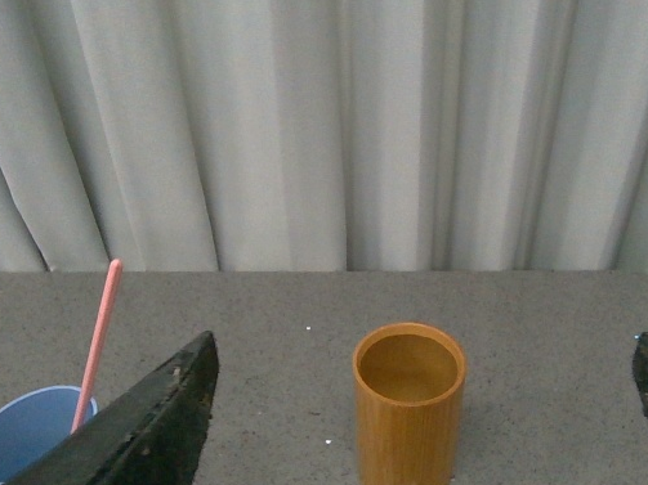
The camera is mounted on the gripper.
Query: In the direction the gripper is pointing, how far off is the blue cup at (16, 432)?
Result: about 16.8 centimeters
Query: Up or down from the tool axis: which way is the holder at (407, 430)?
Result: down
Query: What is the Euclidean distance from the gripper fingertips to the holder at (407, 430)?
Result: about 28.2 centimeters
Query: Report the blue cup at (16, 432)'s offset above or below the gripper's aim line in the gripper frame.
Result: 24.2 centimeters down
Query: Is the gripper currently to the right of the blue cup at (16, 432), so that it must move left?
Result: yes
